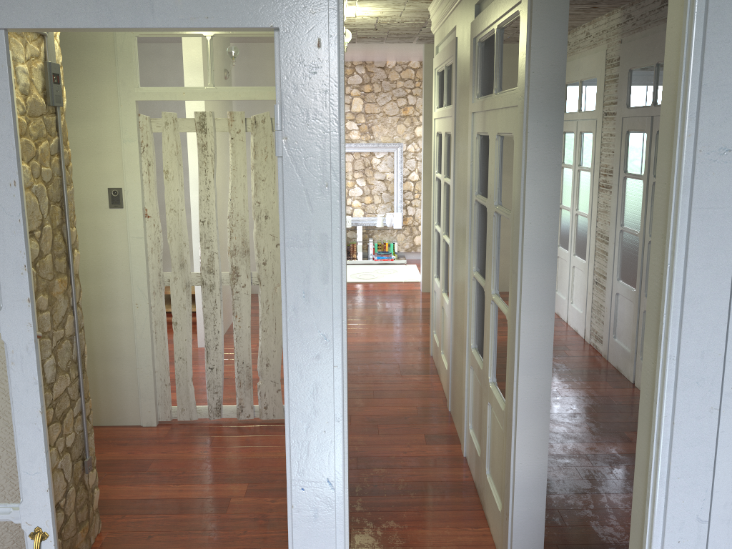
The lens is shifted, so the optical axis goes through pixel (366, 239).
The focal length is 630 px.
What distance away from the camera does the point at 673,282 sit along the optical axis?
51.5 inches

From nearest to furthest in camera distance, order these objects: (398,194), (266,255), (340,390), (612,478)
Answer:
(340,390)
(612,478)
(266,255)
(398,194)

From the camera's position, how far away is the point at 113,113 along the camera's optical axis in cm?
399

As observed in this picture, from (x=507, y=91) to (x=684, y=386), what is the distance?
1724 millimetres

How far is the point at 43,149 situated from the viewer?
264cm

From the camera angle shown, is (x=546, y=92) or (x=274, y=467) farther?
(x=274, y=467)

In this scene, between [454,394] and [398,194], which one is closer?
[454,394]

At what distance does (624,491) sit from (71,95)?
4038 mm

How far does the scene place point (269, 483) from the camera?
11.9 ft

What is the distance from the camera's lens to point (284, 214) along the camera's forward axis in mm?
1259

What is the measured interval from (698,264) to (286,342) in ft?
2.82

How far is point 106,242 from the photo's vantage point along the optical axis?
413 centimetres

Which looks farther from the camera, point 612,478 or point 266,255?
point 266,255

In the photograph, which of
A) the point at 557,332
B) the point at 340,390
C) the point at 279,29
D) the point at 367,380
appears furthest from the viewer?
the point at 557,332

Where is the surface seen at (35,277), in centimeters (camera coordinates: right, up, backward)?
(-134, -16, -256)

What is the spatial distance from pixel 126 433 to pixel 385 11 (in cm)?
386

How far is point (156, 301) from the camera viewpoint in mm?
4229

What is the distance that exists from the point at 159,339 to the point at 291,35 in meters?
3.49

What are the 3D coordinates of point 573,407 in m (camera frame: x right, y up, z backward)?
(1.50, -1.22, -4.59)

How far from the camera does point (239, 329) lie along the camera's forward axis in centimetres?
427

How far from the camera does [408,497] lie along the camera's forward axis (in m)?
3.48

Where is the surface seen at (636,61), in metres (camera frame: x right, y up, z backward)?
(2.10, 1.37, -4.90)

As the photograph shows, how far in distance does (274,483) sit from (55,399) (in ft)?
4.58
